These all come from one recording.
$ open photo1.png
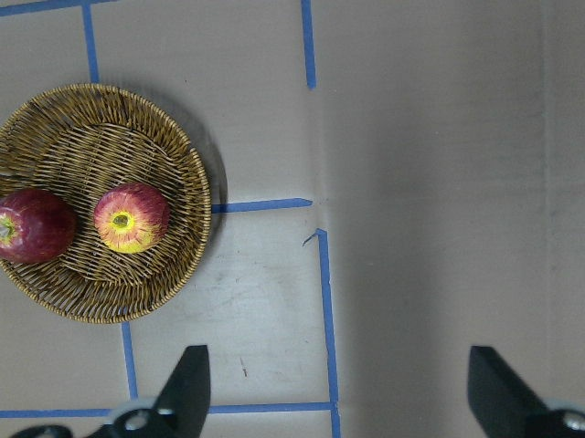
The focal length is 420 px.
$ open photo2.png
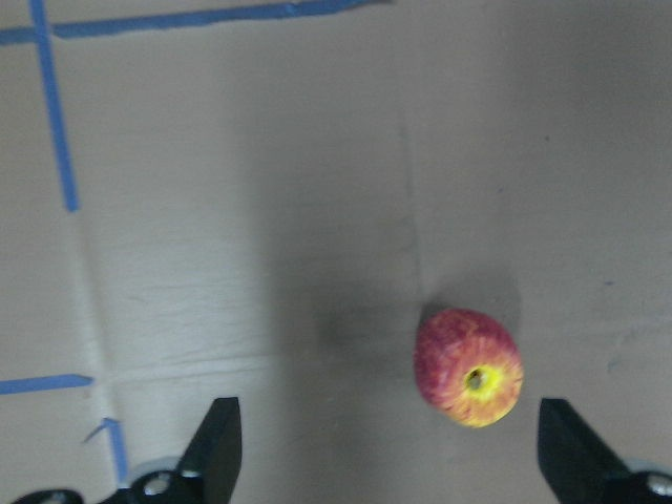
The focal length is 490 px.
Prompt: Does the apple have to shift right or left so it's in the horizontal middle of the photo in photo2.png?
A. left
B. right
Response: A

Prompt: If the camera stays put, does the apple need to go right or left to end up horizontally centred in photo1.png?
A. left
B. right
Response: B

